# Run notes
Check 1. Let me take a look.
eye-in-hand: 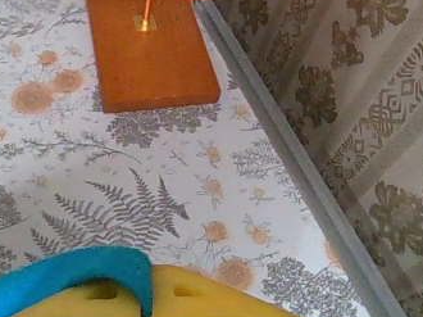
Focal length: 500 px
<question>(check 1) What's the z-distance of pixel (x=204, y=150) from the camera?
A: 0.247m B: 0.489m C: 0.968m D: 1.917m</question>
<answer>B: 0.489m</answer>
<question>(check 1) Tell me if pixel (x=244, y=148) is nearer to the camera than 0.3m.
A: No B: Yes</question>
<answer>A: No</answer>
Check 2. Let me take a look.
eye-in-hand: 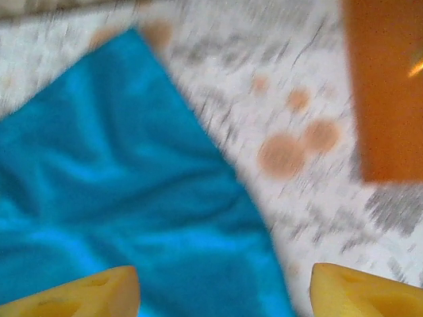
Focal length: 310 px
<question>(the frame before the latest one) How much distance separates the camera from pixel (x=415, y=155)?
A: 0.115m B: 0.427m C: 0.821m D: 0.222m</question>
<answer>B: 0.427m</answer>
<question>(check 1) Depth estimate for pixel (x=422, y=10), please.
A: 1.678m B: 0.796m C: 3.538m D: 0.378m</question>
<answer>D: 0.378m</answer>
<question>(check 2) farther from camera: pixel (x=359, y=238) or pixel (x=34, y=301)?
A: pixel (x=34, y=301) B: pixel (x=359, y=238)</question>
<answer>B: pixel (x=359, y=238)</answer>
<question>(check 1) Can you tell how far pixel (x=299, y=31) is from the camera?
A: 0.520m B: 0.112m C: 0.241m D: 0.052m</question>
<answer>A: 0.520m</answer>
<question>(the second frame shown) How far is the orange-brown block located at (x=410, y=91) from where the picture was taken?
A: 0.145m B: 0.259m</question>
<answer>B: 0.259m</answer>
